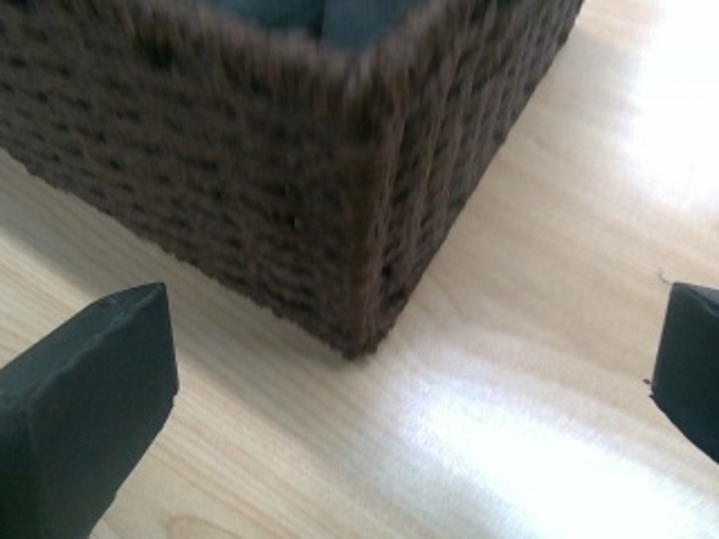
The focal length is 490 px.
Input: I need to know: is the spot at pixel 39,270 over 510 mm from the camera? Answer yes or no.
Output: No.
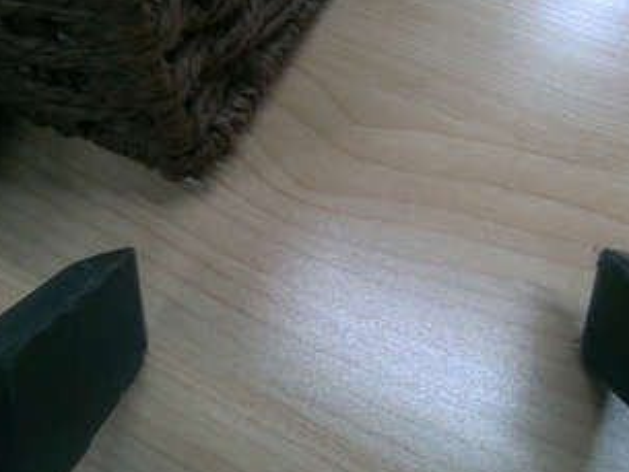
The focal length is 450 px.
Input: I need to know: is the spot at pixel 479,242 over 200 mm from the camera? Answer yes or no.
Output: No.
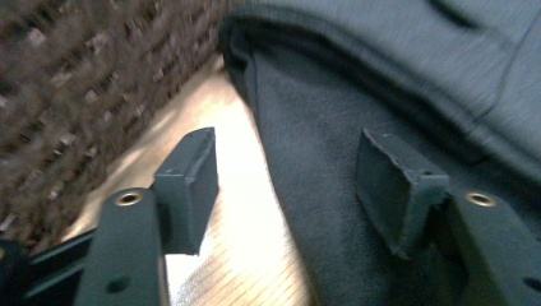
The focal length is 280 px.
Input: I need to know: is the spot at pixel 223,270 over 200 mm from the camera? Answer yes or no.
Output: No.
